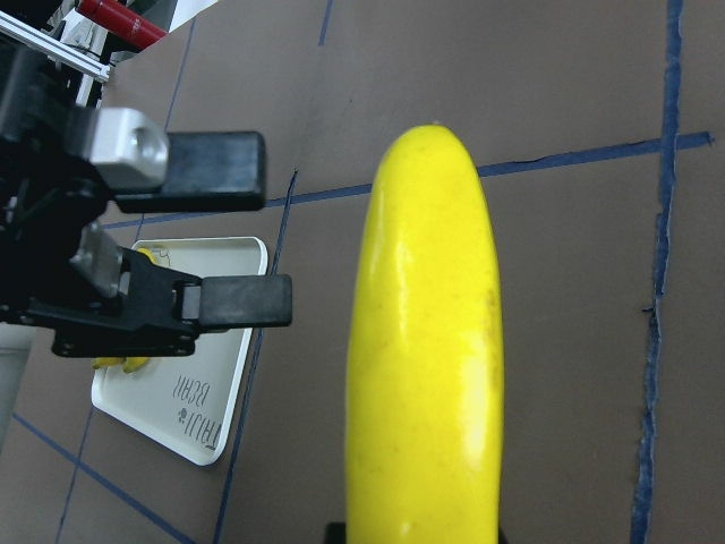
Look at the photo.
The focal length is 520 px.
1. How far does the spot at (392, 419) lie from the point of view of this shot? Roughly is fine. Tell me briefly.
In this image, the depth of the spot at (392, 419) is roughly 11 cm.
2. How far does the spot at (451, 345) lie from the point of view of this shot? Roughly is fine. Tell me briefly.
In this image, the depth of the spot at (451, 345) is roughly 12 cm.
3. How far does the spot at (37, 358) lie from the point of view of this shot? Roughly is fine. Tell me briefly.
In this image, the depth of the spot at (37, 358) is roughly 107 cm.
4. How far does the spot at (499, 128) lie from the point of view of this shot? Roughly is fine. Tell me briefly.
In this image, the depth of the spot at (499, 128) is roughly 44 cm.
